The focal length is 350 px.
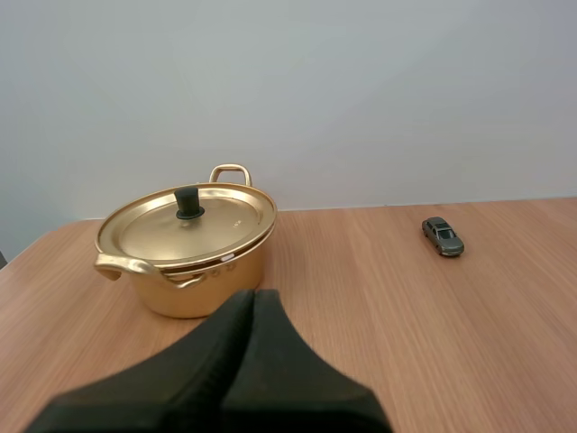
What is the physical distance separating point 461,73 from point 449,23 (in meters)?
0.059

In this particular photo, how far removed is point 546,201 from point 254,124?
420 millimetres

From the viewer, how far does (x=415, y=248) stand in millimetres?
406

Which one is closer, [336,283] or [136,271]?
[136,271]

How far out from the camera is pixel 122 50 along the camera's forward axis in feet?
1.331

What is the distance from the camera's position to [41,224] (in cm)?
52.0

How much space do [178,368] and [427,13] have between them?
446 millimetres

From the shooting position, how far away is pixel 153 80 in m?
0.422

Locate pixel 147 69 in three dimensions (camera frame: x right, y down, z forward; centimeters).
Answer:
(-17.6, -17.5, 41.5)

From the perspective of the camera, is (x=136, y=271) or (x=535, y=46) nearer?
(x=136, y=271)

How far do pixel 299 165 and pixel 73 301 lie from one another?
0.305 meters

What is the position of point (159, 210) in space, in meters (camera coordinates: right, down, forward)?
(-0.143, -0.005, 0.368)

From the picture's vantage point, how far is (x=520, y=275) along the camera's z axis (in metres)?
0.353

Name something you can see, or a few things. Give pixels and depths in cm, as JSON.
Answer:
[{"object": "pot", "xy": [185, 250], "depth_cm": 29.3}, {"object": "car", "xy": [442, 236], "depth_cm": 40.0}]

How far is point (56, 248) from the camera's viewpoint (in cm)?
44.6

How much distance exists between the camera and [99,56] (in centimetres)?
40.8

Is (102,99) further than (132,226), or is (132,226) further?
(102,99)

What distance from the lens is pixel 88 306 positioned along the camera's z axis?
1.138 ft
